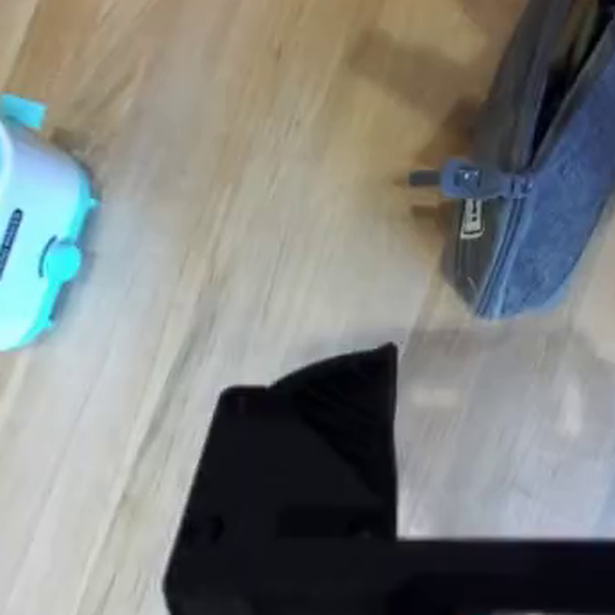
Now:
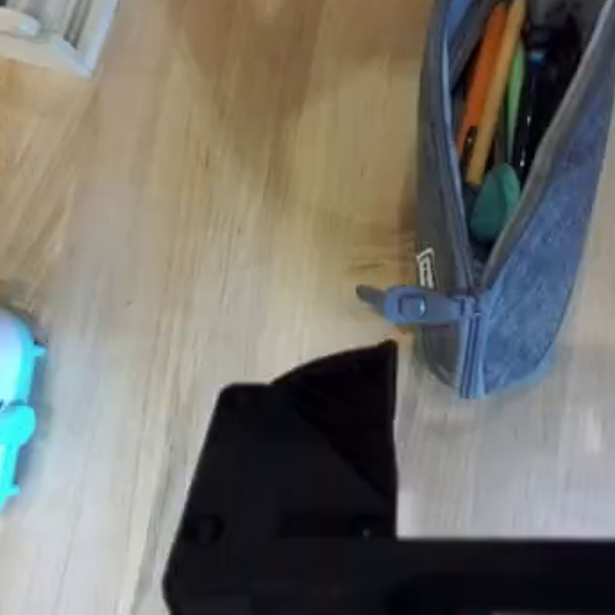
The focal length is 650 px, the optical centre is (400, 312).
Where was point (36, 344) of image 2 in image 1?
[90, 193]
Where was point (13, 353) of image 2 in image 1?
[71, 195]
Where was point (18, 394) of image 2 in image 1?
[70, 234]
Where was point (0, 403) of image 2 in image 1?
[54, 238]
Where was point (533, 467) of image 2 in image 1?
[527, 390]
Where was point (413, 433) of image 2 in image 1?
[424, 340]
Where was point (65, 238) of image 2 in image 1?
[132, 102]
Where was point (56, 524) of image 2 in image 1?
[81, 363]
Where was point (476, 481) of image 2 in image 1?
[473, 394]
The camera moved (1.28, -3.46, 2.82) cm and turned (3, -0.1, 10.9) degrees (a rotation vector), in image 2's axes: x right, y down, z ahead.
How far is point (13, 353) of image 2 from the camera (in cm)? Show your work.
In image 1: (71, 195)
Lens distortion: small
With the camera's turn undone = (71, 195) rotated by (-3, 0.1, -10.9) degrees = (61, 293)
Parallax in y = 293 − 353 = -60 px
Pixels from centre = 293 − 312 = -19 px
Depth = (focal length × move down − pixels from centre × move ahead) ÷ parallax = (650 × (-3.46) − (-19) × 2.82) ÷ (-60) = (-2249 − (-53.58)) ÷ (-60) = -2195.42 ÷ (-60) = 36.6 cm
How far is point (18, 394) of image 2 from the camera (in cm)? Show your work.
In image 1: (70, 234)
Lens distortion: small
With the camera's turn undone = (70, 234) rotated by (-3, 0.1, -10.9) degrees = (67, 332)
Parallax in y = 332 − 394 = -62 px
Pixels from centre = 332 − 312 = 20 px
Depth = (focal length × move down − pixels from centre × move ahead) ÷ parallax = (650 × (-3.46) − 20 × 2.82) ÷ (-62) = (-2249 − 56.4) ÷ (-62) = -2305.4 ÷ (-62) = 37.2 cm
